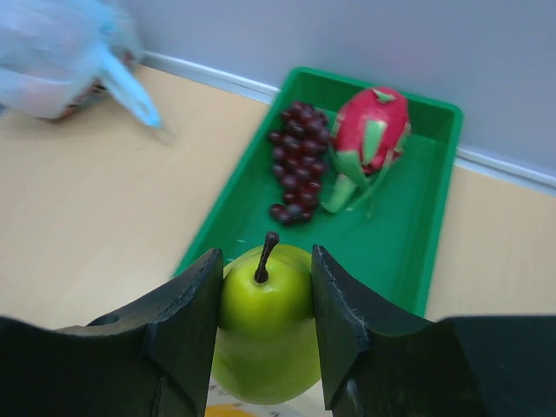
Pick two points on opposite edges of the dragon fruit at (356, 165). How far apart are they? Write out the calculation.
Real size ≈ 16.5 cm
Endpoints: (337, 211), (388, 88)
Apparent size = √((388 - 337)² + (211 - 88)²) = 133 px
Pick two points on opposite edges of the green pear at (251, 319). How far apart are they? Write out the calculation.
Real size ≈ 3.6 cm
Endpoints: (219, 322), (313, 314)
Apparent size = √((313 - 219)² + (322 - 314)²) = 94 px
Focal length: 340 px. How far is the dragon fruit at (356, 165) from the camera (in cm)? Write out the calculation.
Depth = focal length · real size / apparent size = 340 · 16.5 / 133 = 42.2 cm
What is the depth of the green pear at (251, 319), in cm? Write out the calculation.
Depth = focal length · real size / apparent size = 340 · 3.6 / 94 = 13.0 cm
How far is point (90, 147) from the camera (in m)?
0.521
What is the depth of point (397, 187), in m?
0.466
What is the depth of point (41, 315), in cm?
39.1
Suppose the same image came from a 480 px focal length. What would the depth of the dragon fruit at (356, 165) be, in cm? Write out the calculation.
Depth = focal length · real size / apparent size = 480 · 16.5 / 133 = 59.5 cm
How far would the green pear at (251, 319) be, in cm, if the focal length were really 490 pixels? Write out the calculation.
Depth = focal length · real size / apparent size = 490 · 3.6 / 94 = 18.8 cm
